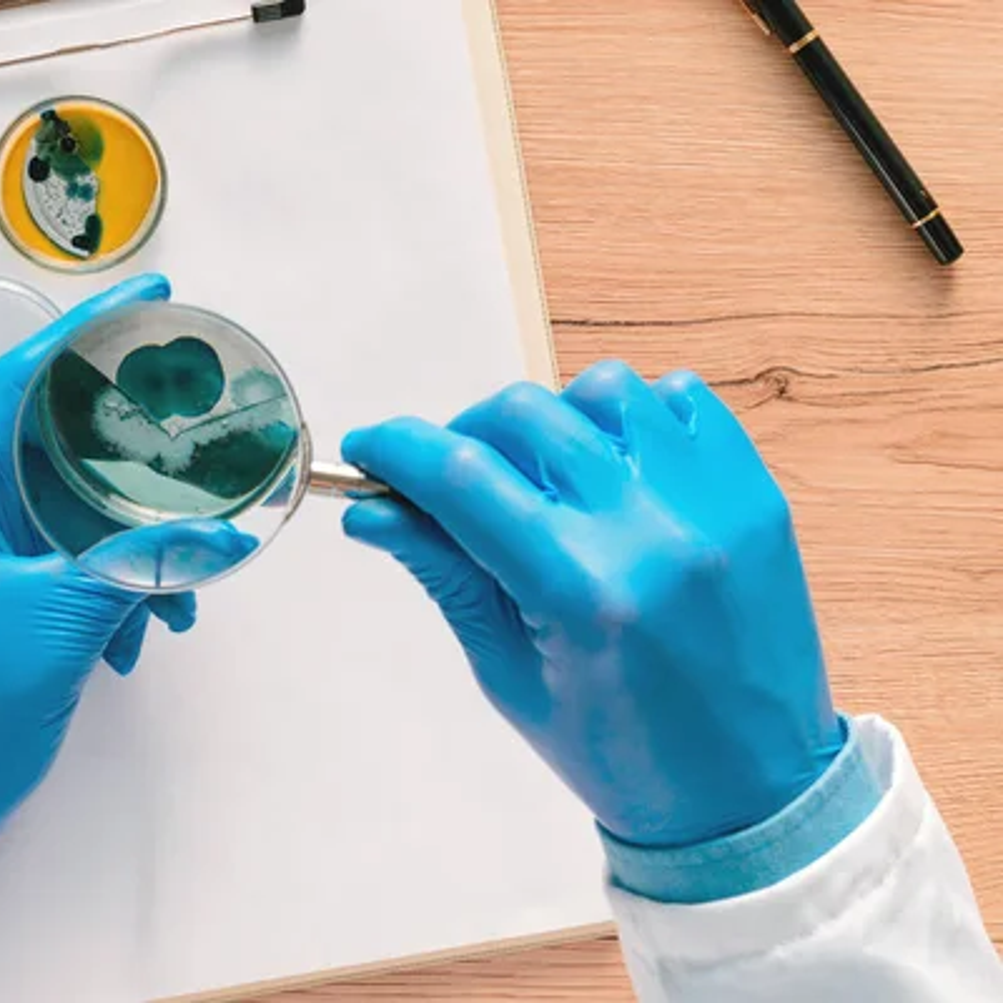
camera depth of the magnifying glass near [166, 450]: 53.0 cm
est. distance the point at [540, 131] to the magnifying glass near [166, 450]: 22.3 cm
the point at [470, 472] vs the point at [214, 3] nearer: the point at [470, 472]
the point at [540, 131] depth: 69.5 cm
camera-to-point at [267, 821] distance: 68.5 cm
